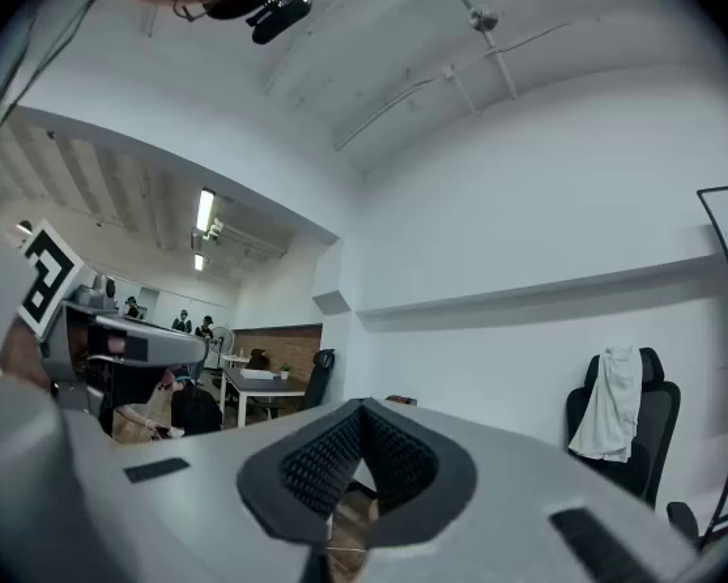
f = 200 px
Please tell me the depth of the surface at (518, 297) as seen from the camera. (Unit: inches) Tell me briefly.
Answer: Relative to the camera, the surface at (518, 297) sits at a depth of 36.2 in.
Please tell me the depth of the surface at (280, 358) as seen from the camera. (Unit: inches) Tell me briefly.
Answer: Relative to the camera, the surface at (280, 358) sits at a depth of 106.9 in.
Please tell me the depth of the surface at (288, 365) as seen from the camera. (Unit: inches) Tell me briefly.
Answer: Relative to the camera, the surface at (288, 365) sits at a depth of 97.3 in.
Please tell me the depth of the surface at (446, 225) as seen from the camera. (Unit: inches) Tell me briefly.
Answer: Relative to the camera, the surface at (446, 225) sits at a depth of 46.8 in.
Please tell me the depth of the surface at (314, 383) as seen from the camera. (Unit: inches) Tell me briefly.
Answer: Relative to the camera, the surface at (314, 383) sits at a depth of 55.2 in.
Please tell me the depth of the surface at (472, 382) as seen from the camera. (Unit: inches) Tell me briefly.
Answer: Relative to the camera, the surface at (472, 382) sits at a depth of 37.8 in.
